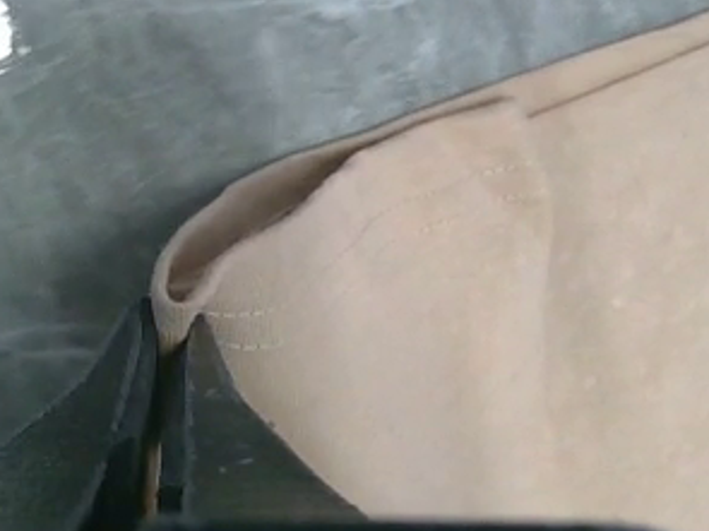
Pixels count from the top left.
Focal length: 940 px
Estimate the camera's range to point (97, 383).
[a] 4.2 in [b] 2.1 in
[a] 4.2 in
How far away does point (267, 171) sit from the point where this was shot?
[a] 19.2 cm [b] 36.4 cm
[a] 19.2 cm
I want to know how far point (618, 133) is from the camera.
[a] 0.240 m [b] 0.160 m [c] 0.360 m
[a] 0.240 m
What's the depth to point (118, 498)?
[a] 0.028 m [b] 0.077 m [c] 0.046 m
[b] 0.077 m
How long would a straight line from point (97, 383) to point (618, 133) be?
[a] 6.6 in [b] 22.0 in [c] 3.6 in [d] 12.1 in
[a] 6.6 in
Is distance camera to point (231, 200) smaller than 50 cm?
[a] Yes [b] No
[a] Yes
